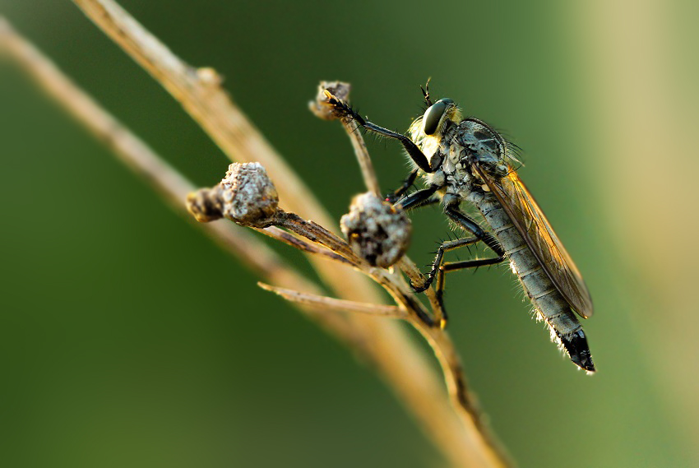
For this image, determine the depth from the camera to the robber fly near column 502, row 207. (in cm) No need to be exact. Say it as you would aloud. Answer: Five centimetres
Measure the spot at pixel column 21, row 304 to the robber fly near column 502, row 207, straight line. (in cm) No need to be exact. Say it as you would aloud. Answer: Three centimetres
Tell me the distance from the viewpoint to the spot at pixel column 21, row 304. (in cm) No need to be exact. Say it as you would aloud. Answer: Five centimetres
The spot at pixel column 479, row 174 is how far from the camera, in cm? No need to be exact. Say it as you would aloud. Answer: Five centimetres
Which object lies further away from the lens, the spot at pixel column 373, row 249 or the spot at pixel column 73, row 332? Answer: The spot at pixel column 73, row 332
